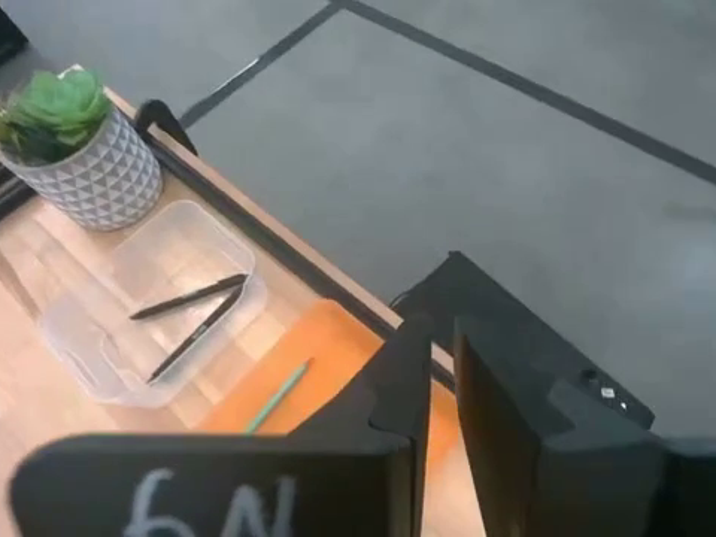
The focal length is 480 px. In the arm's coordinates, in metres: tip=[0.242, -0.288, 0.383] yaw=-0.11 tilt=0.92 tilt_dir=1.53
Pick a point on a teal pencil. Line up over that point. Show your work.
Teal pencil: pixel (290, 382)
Spot straight below the gripper: (446, 512)
Gap right in the image ≈ -0.155 m
Gap up in the image ≈ 0.120 m
Image right, in the arm's axes = (cos(yaw), sin(yaw)) = (cos(-0.11), sin(-0.11)) = (0.994, -0.110)
Image up, in the arm's axes = (-sin(yaw), cos(yaw)) = (0.110, 0.994)
Move = gap right · image right + gap up · image up = -0.155 · (0.994, -0.110) + 0.120 · (0.110, 0.994) = (-0.141, 0.136) m
Target = tip + move = (0.242, -0.288) + (-0.141, 0.136) = (0.101, -0.152) m
Length of the move = √((-0.141)² + 0.136²) = 0.196 m
Lined up before the move (within 0.02 m)? 0.196 ≥ 0.02, so no
